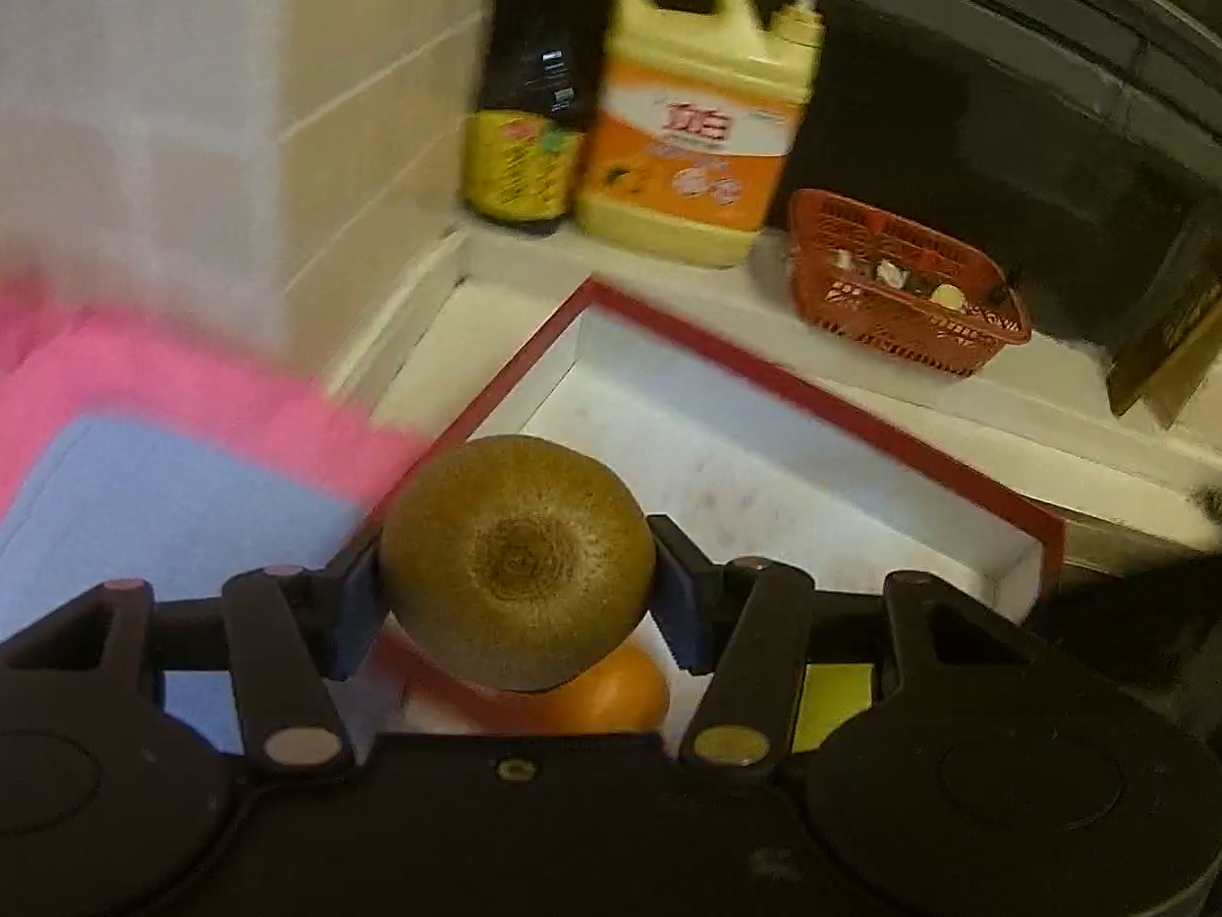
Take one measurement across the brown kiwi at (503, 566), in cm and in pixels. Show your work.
Actual size ≈ 4.4 cm
Edge pixels: (407, 631), (625, 486)
Apparent size = √((625 − 407)² + (631 − 486)²) = 262 px
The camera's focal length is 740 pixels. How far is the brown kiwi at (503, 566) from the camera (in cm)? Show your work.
Depth = focal length × actual size ÷ apparent size = 740 × 4.4 ÷ 262 = 12.4 cm
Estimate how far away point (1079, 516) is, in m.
0.46
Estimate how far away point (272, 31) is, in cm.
25.1
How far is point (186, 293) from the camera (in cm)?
34.2
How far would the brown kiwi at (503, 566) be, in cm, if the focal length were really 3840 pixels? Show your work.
Depth = focal length × actual size ÷ apparent size = 3840 × 4.4 ÷ 262 = 64.5 cm
